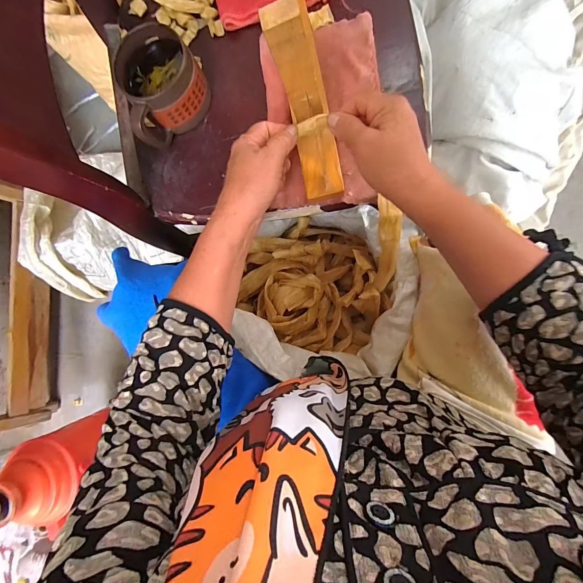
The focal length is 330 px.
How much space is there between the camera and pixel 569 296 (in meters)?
0.235

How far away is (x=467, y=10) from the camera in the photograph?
52.2cm

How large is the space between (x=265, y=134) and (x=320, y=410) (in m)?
0.272

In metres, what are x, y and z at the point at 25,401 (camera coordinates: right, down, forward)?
(-0.624, 0.256, 0.762)

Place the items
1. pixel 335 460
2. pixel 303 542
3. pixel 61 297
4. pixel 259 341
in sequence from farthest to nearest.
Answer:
pixel 61 297, pixel 259 341, pixel 335 460, pixel 303 542

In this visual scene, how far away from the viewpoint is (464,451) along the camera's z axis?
0.206 m

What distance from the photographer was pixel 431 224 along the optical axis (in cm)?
27.9

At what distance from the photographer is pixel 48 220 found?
2.522ft

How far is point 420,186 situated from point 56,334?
1.056m

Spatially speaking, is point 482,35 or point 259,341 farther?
point 482,35

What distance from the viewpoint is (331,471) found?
190 millimetres

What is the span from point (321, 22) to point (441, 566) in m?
0.555

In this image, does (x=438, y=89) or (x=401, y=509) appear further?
(x=438, y=89)

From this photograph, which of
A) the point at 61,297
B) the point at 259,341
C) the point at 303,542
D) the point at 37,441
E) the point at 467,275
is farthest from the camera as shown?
the point at 61,297

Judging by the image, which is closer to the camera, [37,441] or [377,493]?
[377,493]

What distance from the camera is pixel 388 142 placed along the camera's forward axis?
0.883 feet

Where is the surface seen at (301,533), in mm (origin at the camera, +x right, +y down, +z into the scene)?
(4, 113, 153)

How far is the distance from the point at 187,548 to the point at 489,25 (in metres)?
0.738

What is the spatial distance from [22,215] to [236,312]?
0.658 metres

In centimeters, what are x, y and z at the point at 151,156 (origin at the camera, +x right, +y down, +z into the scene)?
(-19.9, -19.2, 46.0)

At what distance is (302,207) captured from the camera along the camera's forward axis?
422 mm

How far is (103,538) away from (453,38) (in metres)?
0.728

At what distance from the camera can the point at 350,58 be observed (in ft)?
1.365
